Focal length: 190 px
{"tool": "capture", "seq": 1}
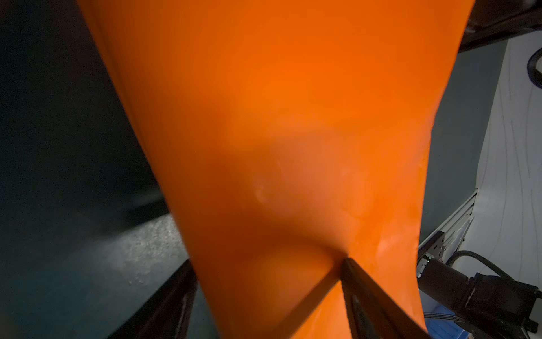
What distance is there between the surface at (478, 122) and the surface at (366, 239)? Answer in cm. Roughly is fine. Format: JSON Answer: {"value_cm": 44}
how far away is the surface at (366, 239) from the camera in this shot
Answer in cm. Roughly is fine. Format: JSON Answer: {"value_cm": 10}
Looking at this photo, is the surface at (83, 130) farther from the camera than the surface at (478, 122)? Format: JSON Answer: {"value": false}
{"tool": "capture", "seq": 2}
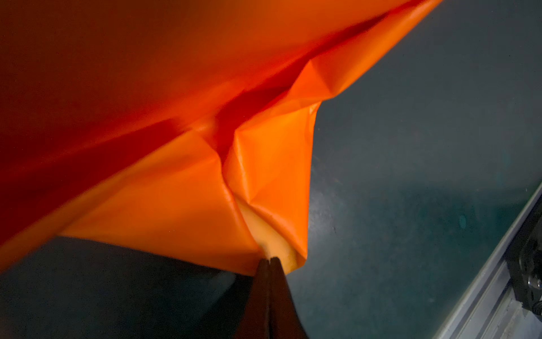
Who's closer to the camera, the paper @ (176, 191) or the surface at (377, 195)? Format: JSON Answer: {"value": "paper @ (176, 191)"}
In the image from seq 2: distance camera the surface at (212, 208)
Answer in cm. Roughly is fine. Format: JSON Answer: {"value_cm": 8}
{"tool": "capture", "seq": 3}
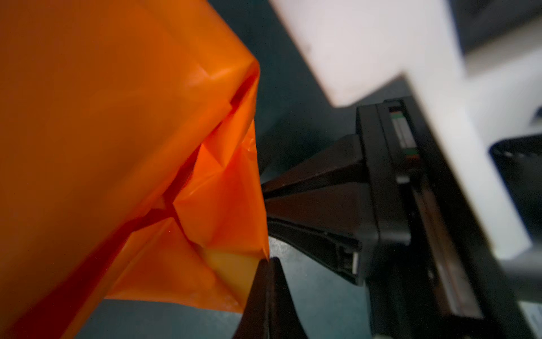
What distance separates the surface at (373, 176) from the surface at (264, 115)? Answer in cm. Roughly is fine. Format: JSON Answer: {"value_cm": 8}
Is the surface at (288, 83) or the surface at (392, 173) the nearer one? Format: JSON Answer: {"value": "surface at (392, 173)"}
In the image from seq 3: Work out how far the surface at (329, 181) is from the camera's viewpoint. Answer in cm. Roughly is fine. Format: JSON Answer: {"value_cm": 9}
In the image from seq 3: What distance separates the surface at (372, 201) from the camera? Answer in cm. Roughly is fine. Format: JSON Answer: {"value_cm": 7}
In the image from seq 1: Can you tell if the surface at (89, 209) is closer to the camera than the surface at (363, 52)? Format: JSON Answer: {"value": false}
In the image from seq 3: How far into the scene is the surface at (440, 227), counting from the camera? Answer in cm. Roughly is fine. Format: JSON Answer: {"value_cm": 6}
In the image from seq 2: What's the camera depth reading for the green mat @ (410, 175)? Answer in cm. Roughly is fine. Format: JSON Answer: {"value_cm": 14}
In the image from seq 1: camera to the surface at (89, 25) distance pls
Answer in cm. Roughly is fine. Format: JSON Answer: {"value_cm": 8}
